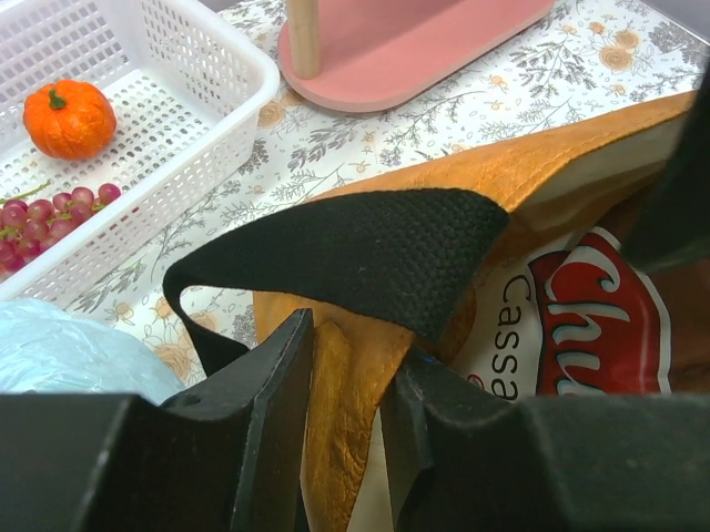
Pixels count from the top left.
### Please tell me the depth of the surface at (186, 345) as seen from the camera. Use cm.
Somewhere near 37.3 centimeters.

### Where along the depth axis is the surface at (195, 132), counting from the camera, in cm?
Maybe 46.3 centimeters.

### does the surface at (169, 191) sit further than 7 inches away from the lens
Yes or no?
Yes

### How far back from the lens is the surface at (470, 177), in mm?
It's roughly 111 millimeters from the lens.

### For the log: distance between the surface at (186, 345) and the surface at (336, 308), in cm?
Around 28.6 centimeters.

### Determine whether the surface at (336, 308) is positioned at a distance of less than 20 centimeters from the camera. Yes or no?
Yes

